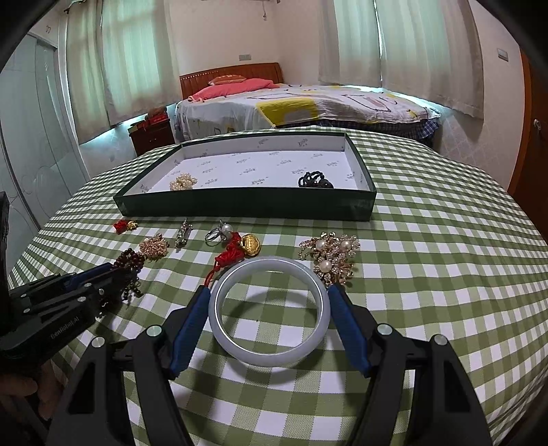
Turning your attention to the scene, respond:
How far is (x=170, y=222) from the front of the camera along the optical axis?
0.230 m

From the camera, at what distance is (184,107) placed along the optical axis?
5.147ft

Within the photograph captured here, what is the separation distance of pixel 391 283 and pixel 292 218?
114 mm

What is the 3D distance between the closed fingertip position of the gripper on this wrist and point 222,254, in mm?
53

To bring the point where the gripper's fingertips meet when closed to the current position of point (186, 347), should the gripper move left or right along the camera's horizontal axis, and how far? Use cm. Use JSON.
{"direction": "left", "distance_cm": 3.4}

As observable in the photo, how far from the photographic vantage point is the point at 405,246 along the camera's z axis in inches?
6.35

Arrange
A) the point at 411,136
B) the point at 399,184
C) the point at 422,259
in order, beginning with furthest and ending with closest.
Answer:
the point at 411,136 → the point at 399,184 → the point at 422,259

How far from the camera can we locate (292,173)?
0.928ft

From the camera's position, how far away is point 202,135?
1158mm

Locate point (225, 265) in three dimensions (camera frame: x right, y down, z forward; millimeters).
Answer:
(-32, 22, 158)

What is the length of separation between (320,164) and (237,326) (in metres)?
0.259

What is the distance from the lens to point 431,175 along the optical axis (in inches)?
10.37

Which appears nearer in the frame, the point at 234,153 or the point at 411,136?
the point at 234,153

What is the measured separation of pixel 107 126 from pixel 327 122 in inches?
91.31

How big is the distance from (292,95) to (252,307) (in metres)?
0.833

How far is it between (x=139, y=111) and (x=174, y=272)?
8.253 feet

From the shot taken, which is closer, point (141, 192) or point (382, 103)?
point (141, 192)

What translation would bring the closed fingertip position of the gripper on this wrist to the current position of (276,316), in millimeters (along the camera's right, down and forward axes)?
(5, 16, 3)

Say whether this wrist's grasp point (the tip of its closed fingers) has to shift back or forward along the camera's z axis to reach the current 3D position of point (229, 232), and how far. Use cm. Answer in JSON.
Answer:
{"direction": "forward", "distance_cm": 5.7}

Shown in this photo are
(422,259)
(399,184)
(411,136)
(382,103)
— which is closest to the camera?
(422,259)

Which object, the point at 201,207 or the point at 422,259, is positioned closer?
the point at 422,259

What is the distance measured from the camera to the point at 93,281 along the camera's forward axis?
0.125 m

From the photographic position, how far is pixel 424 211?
19.6 cm

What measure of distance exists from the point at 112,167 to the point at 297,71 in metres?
2.581

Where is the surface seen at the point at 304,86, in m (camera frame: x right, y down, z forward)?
(0.369, -1.503, 1.710)

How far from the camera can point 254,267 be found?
13.0 cm

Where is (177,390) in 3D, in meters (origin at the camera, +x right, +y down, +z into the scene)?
(-0.055, 0.094, 0.094)
